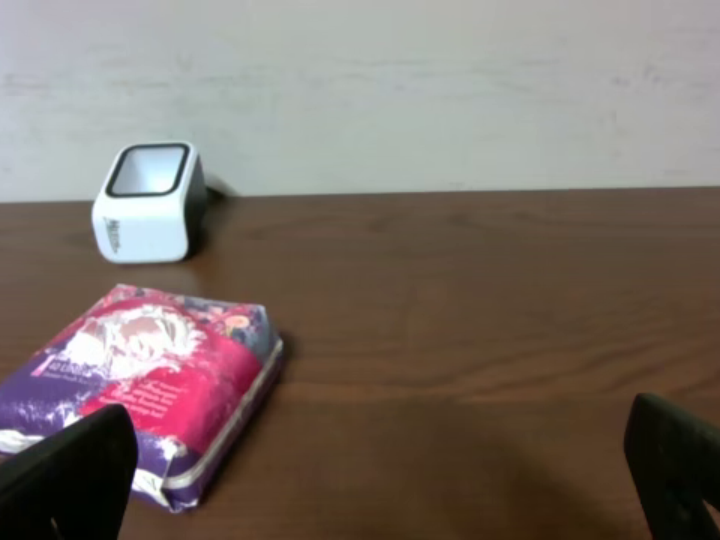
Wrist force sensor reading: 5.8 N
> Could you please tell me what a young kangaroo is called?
A young kangaroo is called a joey.
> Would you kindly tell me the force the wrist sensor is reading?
5.8 N
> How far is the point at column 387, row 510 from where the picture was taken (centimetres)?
The point at column 387, row 510 sits about 25.4 centimeters away.
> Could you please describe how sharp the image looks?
Slightly soft and blurry
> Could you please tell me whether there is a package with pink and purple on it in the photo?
Yes, there is a pink and purple package on the left.
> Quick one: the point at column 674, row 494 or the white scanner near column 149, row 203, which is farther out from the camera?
That's the white scanner near column 149, row 203.
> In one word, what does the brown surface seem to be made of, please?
Wood
